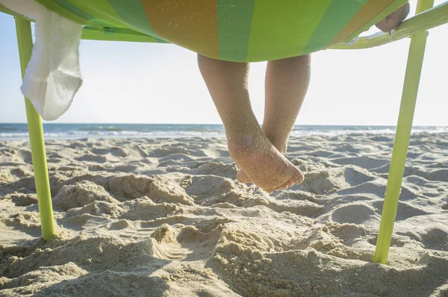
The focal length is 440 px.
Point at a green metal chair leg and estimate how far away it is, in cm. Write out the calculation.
Position in the image: (35, 133)
Endpoints: (19, 17), (48, 239)
Size in pixels = √((48 − 19)² + (239 − 17)²) = 224 px
Physical size ≈ 38.0 cm
Distance = focal length × physical size ÷ size in pixels = 440 × 38.0 ÷ 224 = 74.6 cm
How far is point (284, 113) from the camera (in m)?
0.787
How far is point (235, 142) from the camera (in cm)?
73.5
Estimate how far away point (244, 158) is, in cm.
73.7
